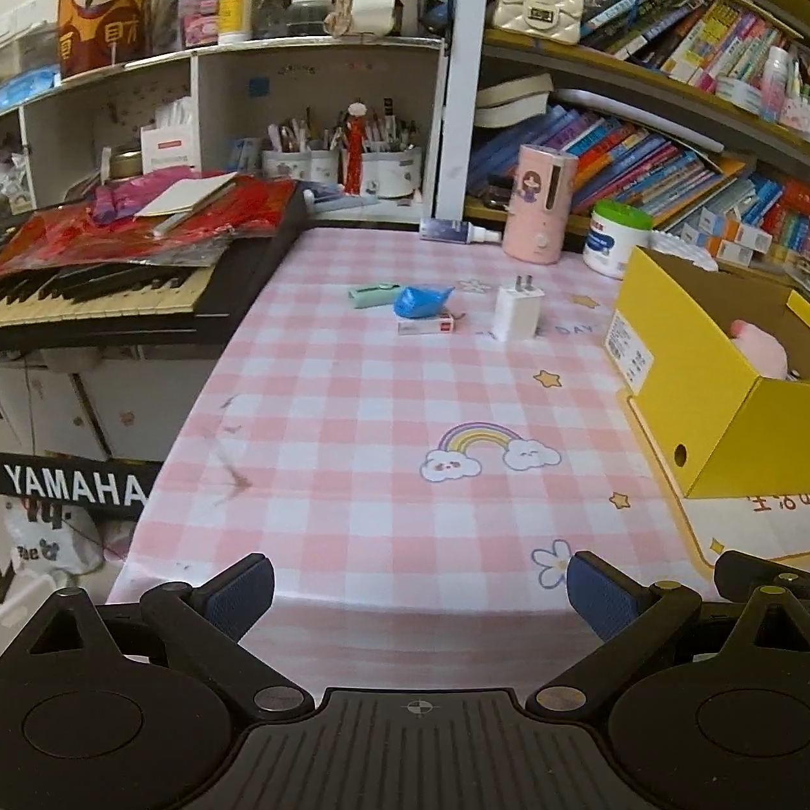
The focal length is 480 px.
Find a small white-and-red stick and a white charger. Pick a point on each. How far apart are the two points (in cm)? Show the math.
Small white-and-red stick: pixel (427, 327), depth ≈ 46.1 cm
White charger: pixel (517, 313), depth ≈ 45.0 cm
Difference across the image ≈ 8.8 cm
Depth difference = 46.1 − 45.0 = 1.1 cm
Total distance = √(difference across the image² + depth difference²) = √(8.8² + 1.1²) = 8.9 cm
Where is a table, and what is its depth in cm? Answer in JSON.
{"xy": [356, 410], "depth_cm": 37.2}
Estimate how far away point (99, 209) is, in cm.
51.4
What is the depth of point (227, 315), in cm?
46.0
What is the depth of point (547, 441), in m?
0.366
